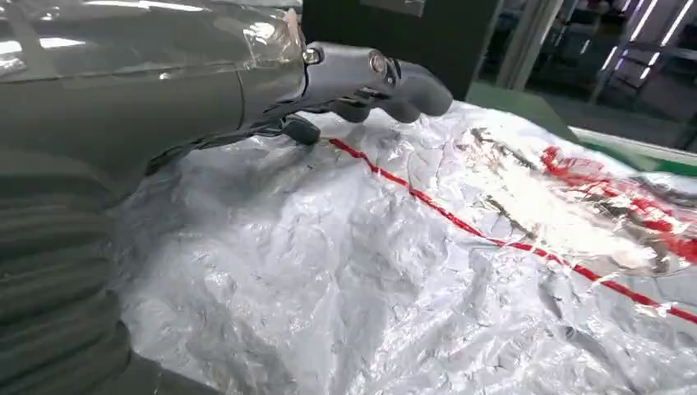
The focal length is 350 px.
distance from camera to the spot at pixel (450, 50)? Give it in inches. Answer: 10.6 inches
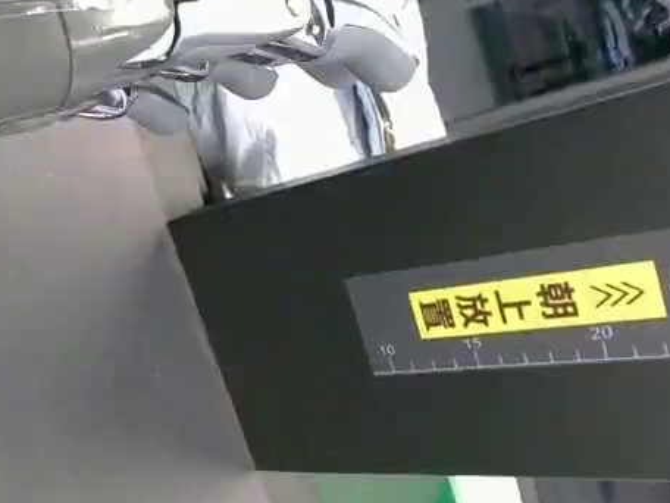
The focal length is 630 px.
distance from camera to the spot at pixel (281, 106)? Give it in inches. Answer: 14.6 inches
